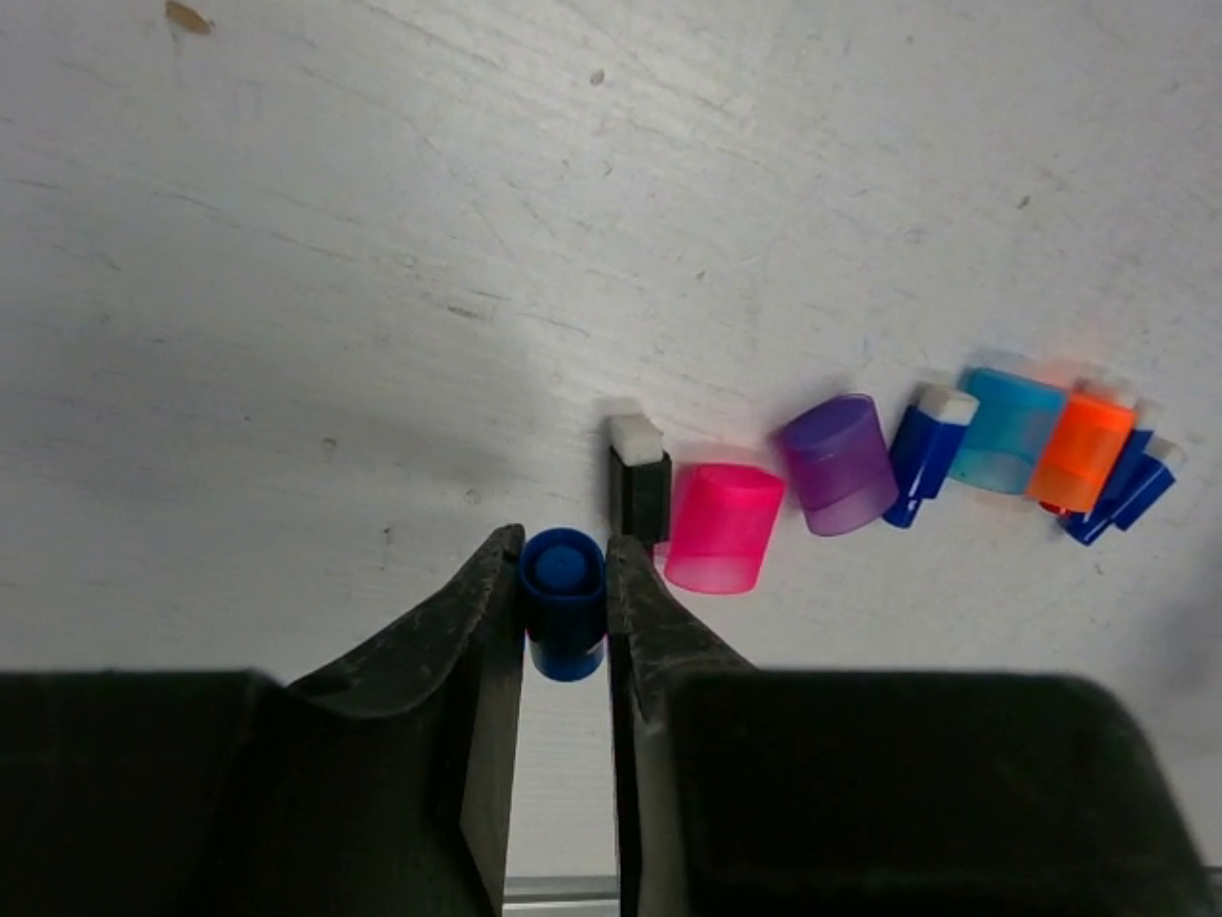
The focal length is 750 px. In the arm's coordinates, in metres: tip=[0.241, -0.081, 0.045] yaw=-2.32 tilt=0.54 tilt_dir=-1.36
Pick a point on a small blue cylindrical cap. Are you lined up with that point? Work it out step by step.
Small blue cylindrical cap: pixel (562, 568)
Where the gripper would land: (527, 475)
Offset right in the picture ≈ -0.008 m, after correcting for the viewing angle (in raw pixels, the point is right of the landing spot)
Offset up in the picture ≈ 0.012 m, after correcting for the viewing angle (in raw pixels, the point is below the landing spot)
Picture right, in the arm's axes = (cos(yaw), sin(yaw)) = (cos(-2.32), sin(-2.32)) = (-0.681, -0.732)
Picture up, in the arm's axes = (-sin(yaw), cos(yaw)) = (0.732, -0.681)
Move = offset right * picture right + offset up * picture up = -0.008 * (-0.681, -0.732) + 0.012 * (0.732, -0.681) = (0.014, -0.002) m
New position = tip + move = (0.241, -0.081) + (0.014, -0.002) = (0.255, -0.083) m
Distance to move = sqrt(0.014^2 + (-0.002)^2) = 0.014 m
Lined up (within 0.02 m)? 0.014 < 0.02, so yes
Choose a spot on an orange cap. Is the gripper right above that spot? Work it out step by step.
Orange cap: pixel (1093, 430)
Where the gripper would land: (527, 475)
Offset right in the picture ≈ 0.154 m
Offset up in the picture ≈ 0.000 m
Picture right, in the arm's axes = (cos(yaw), sin(yaw)) = (cos(-2.32), sin(-2.32)) = (-0.681, -0.732)
Picture up, in the arm's axes = (-sin(yaw), cos(yaw)) = (0.732, -0.681)
Move = offset right * picture right + offset up * picture up = 0.154 * (-0.681, -0.732) + 0.000 * (0.732, -0.681) = (-0.105, -0.113) m
New position = tip + move = (0.241, -0.081) + (-0.105, -0.113) = (0.136, -0.194) m
Distance to move = sqrt((-0.105)^2 + (-0.113)^2) = 0.154 m
Lined up (within 0.02 m)? 0.154 >= 0.02, so no
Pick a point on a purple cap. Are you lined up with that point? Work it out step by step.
Purple cap: pixel (833, 449)
Where the gripper would land: (527, 475)
Offset right in the picture ≈ 0.074 m
Offset up in the picture ≈ 0.003 m
Picture right, in the arm's axes = (cos(yaw), sin(yaw)) = (cos(-2.32), sin(-2.32)) = (-0.681, -0.732)
Picture up, in the arm's axes = (-sin(yaw), cos(yaw)) = (0.732, -0.681)
Move = offset right * picture right + offset up * picture up = 0.074 * (-0.681, -0.732) + 0.003 * (0.732, -0.681) = (-0.048, -0.056) m
New position = tip + move = (0.241, -0.081) + (-0.048, -0.056) = (0.193, -0.137) m
Distance to move = sqrt((-0.048)^2 + (-0.056)^2) = 0.074 m
Lined up (within 0.02 m)? 0.074 >= 0.02, so no
